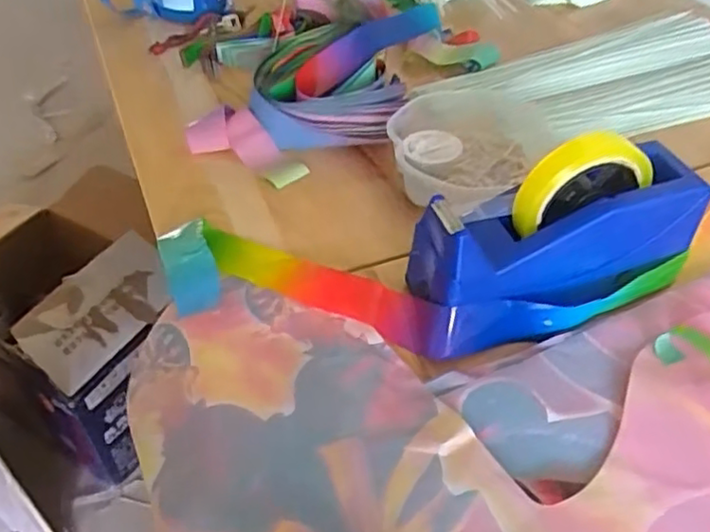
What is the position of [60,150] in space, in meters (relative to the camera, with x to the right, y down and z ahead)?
(-0.699, -0.273, 1.517)

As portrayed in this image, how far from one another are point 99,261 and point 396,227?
1.543ft

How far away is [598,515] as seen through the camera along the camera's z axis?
0.39m

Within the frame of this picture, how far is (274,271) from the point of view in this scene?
0.54m

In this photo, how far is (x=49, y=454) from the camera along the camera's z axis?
0.98 metres

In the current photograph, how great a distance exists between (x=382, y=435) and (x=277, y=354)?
0.10 metres

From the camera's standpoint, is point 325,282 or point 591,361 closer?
point 591,361

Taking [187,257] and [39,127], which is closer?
[187,257]

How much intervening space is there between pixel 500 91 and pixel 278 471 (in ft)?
1.53

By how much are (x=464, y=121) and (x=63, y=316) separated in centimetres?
53.5

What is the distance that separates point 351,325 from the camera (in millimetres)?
492

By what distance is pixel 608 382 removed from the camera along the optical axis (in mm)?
450

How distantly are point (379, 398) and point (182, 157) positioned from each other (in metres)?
0.34

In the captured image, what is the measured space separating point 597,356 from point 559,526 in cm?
13.3

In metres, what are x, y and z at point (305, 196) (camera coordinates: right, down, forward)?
(-0.047, -0.067, 0.625)

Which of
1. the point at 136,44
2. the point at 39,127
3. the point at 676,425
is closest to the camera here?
the point at 676,425

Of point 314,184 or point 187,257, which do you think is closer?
point 187,257

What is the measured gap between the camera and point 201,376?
18.03 inches

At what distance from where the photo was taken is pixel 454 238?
43.3 cm

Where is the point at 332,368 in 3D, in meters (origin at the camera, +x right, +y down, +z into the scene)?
(-0.016, 0.073, 0.466)

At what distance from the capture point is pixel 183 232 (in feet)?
1.74

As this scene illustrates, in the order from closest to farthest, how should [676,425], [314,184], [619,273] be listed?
[676,425] → [619,273] → [314,184]

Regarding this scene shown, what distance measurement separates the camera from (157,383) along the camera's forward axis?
475 mm
